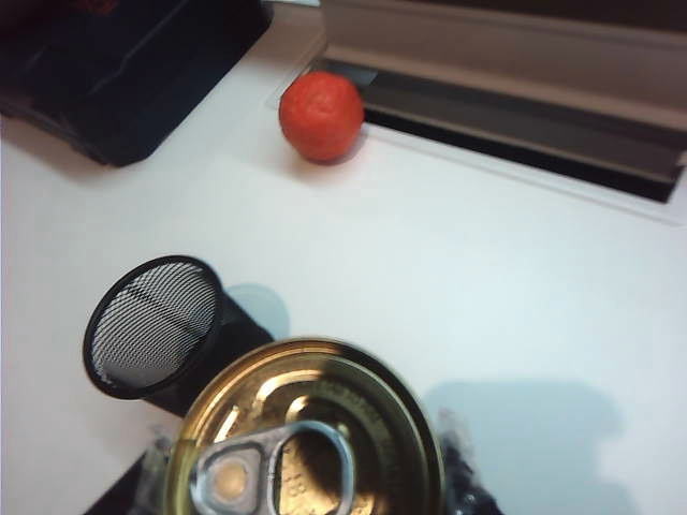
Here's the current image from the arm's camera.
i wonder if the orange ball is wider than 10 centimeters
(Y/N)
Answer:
N.
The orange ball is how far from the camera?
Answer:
In this image, the depth of the orange ball is roughly 40.2 centimeters.
